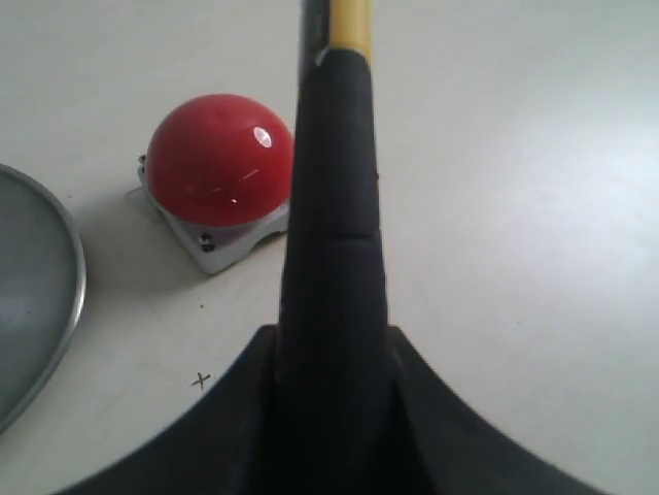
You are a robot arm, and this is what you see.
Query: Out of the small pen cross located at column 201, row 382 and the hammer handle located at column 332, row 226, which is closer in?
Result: the hammer handle
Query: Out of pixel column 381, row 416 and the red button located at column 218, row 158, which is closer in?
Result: pixel column 381, row 416
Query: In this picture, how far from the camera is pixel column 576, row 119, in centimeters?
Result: about 44.7 centimeters
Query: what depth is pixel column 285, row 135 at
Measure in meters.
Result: about 0.307 meters
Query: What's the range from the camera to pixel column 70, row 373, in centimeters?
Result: about 27.2 centimeters
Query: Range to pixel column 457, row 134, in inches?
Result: about 16.4 inches
